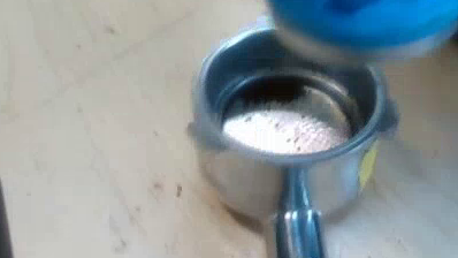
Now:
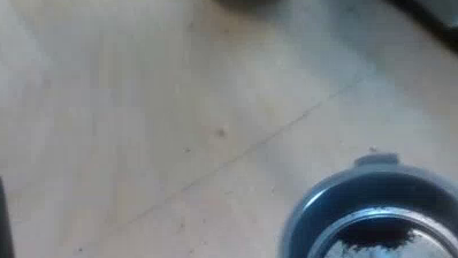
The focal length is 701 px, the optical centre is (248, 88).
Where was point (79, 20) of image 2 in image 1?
out of view
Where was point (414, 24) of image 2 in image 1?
out of view
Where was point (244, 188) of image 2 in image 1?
[137, 74]
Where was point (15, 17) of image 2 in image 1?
out of view
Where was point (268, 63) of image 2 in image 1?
out of view
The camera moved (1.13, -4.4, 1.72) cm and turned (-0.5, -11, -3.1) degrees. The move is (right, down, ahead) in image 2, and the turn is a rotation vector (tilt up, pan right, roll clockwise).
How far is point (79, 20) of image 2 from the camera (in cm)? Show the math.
In image 1: out of view, so can't triangulate
Depth ~ 30.7 cm
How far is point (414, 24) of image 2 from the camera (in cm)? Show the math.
In image 1: out of view, so can't triangulate
Depth ~ 29.6 cm
